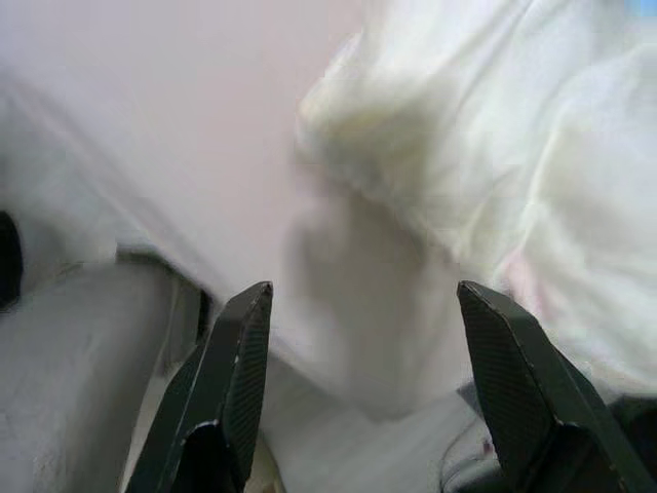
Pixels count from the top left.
**Question:** So how far away from us is the point at <162, 167> in this picture?
**Answer:** The camera sees the point at <162, 167> at a depth of 209 millimetres.

**Question:** By what amount is the point at <195, 183> deeper than the point at <190, 426>?
**Answer:** Along the optical axis, the point at <195, 183> lies beyond the point at <190, 426> by 147 millimetres.

**Question:** Could you estimate how far the point at <51, 95> is from the camera?
**Answer:** From the look of it, the point at <51, 95> is 193 millimetres from the camera.

**Question:** Camera-to-point at <99, 234> range?
**Answer:** The point at <99, 234> sits 596 millimetres from the camera.

**Question:** So which is further, the point at <215, 247> or the point at <214, 330>?
**Answer:** Of the pair the point at <215, 247> and the point at <214, 330>, the one farther out is the point at <215, 247>.

**Question:** Now find how far the point at <195, 183> is from the point at <162, 167>.
**Answer:** The point at <195, 183> lies at a distance from the point at <162, 167> of about 18 millimetres.

**Question:** Could you tell me how far apart the point at <215, 247> and the point at <99, 234> really are?
**Answer:** distance from the point at <215, 247> to the point at <99, 234> is roughly 460 millimetres

